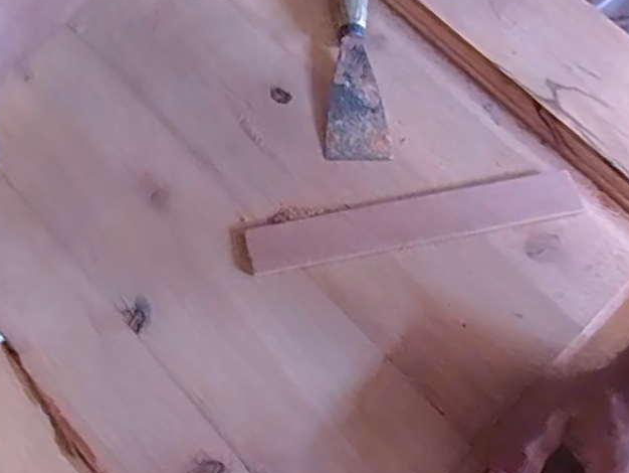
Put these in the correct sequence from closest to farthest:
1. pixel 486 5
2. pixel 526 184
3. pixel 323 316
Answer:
pixel 323 316 → pixel 526 184 → pixel 486 5

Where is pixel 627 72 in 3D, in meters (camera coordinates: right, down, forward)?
(0.231, -0.120, 0.455)

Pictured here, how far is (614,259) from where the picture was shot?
0.406 m

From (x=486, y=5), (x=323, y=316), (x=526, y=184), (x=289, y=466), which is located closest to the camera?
(x=289, y=466)

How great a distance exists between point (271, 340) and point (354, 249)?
0.271 feet

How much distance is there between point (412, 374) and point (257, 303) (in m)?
0.109

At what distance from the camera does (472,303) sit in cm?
38.7

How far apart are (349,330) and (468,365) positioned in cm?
7.9

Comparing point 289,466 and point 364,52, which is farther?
point 364,52

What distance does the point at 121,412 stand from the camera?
33.2cm

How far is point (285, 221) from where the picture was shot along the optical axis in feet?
1.280

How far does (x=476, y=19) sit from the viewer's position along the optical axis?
46.9cm

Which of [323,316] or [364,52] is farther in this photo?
[364,52]

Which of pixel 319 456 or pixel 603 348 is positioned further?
pixel 603 348

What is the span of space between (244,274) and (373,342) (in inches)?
3.73

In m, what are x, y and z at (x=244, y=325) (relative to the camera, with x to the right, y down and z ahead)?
(-0.045, 0.058, 0.363)

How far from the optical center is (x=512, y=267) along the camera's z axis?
39.8cm

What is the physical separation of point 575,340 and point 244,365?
215mm

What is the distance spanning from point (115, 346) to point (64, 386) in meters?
0.037

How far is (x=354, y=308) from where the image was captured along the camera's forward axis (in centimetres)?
37.5

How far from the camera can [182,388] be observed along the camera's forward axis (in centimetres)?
34.3

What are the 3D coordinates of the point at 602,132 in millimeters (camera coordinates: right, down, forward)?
(209, -74, 441)

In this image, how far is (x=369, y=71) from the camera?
439mm
